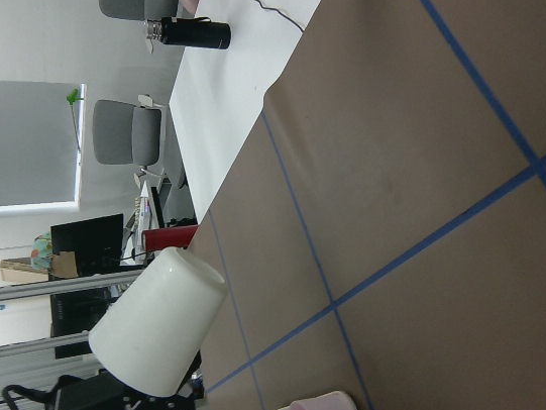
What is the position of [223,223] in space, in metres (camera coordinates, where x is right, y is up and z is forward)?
(-0.122, -0.046, 1.151)

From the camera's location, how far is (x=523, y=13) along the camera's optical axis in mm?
431

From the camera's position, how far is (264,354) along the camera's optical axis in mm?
998

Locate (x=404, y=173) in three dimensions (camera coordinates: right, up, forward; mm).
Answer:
(163, 40, 585)

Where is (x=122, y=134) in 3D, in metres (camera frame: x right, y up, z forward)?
(-1.008, 0.470, 3.086)

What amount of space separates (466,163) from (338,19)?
0.991 feet

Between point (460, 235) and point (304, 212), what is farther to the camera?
point (304, 212)

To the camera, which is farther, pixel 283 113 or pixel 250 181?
pixel 250 181

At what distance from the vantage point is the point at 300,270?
2.733 feet

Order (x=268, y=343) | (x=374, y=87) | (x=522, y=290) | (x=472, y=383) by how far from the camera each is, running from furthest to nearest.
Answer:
(x=268, y=343) > (x=374, y=87) > (x=472, y=383) > (x=522, y=290)

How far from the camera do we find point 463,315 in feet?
1.719

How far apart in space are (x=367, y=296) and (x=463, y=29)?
0.368 m

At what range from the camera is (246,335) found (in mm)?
1079

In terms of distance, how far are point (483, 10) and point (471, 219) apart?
0.214 metres

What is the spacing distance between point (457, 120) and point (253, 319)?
0.671m

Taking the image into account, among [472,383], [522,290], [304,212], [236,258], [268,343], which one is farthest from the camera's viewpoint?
[236,258]

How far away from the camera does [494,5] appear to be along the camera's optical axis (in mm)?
456

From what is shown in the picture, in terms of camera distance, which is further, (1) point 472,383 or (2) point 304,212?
(2) point 304,212

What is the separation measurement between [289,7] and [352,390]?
76.0cm

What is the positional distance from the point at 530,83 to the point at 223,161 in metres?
1.033

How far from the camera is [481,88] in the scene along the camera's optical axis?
47.7cm

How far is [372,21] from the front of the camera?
61.0 centimetres

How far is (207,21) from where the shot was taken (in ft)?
4.086
